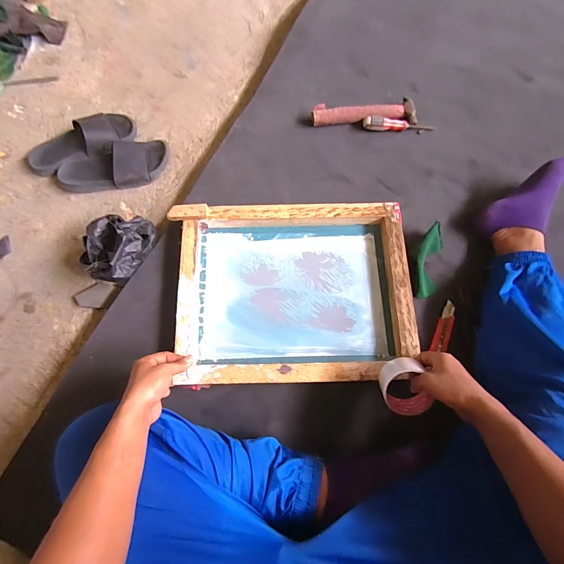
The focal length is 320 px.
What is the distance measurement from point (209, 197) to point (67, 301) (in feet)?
1.32

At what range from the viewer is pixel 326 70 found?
839 millimetres

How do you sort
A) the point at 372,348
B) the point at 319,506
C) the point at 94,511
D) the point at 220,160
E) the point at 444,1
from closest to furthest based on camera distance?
the point at 94,511
the point at 319,506
the point at 372,348
the point at 220,160
the point at 444,1

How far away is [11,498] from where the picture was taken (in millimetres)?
561

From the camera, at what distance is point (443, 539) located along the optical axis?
0.44 metres

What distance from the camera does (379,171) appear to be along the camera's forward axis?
77.3 centimetres

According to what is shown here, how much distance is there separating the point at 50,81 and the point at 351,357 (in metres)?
1.11

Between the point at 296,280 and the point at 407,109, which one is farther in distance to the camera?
the point at 407,109

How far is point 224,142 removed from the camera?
797mm

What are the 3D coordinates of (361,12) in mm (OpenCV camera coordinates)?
(220, -745, 909)

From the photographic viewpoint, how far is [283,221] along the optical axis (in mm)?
703

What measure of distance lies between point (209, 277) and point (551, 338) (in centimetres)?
62.2

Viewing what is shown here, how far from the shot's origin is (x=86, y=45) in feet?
3.13

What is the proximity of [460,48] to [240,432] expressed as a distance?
101.0 centimetres

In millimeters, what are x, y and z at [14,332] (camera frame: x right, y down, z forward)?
(-594, 112, 690)

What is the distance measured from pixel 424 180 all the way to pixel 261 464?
0.68 metres

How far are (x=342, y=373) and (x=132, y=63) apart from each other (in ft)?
3.39

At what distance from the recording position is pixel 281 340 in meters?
0.66

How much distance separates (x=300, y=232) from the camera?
28.49 inches

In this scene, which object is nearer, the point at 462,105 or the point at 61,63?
the point at 462,105

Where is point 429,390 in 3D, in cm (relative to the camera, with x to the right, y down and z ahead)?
(22.7, 16.9, 49.4)

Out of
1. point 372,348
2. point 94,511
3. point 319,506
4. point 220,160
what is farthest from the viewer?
point 220,160

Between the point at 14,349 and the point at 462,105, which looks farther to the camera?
the point at 462,105
